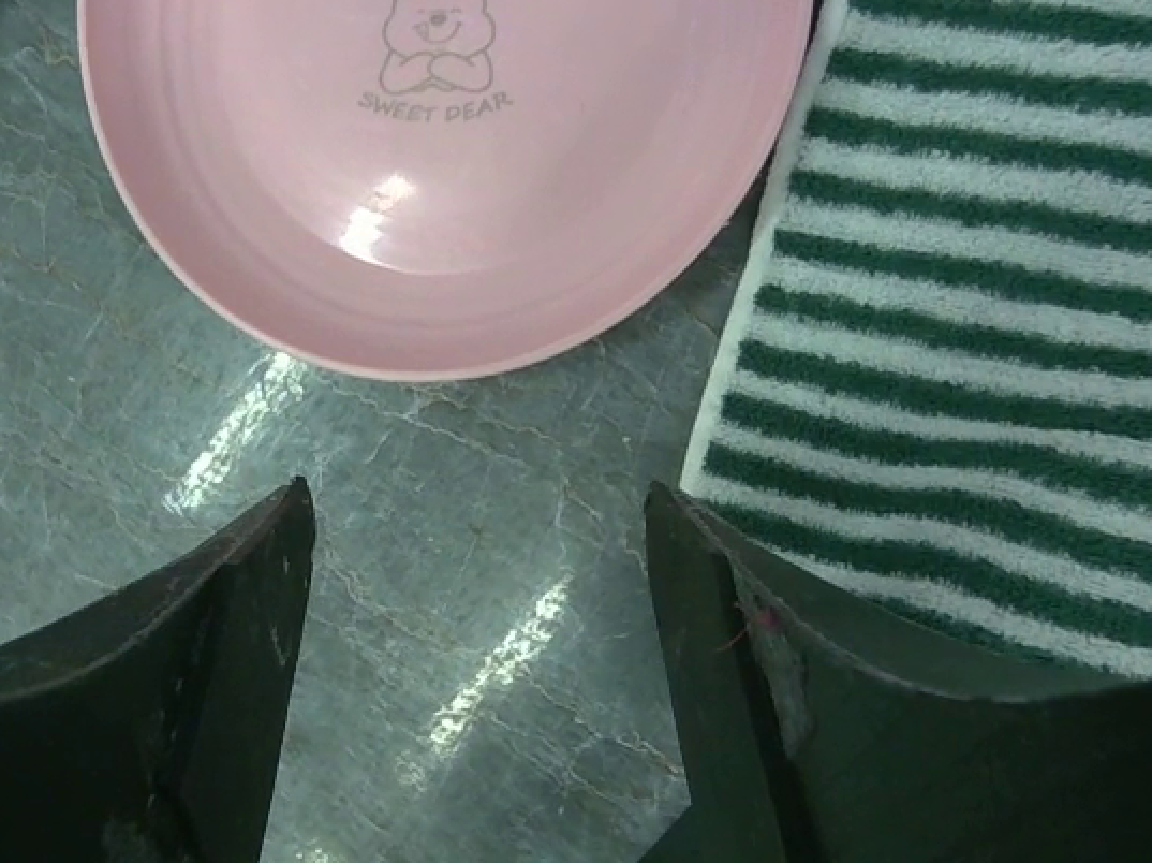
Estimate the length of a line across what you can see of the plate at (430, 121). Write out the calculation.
Physical span ≈ 18.7 cm
Edge pixels: (95, 127), (777, 127)
Span in pixels = 777 - 95 = 682 px
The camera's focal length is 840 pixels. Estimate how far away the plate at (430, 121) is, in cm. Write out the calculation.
Depth = focal length * physical span / span in pixels = 840 * 18.7 / 682 = 23.0 cm
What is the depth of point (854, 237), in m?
0.22
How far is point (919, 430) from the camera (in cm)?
21.7
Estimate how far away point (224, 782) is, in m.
0.10
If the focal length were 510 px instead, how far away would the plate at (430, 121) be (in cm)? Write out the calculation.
Depth = focal length * physical span / span in pixels = 510 * 18.7 / 682 = 14.0 cm
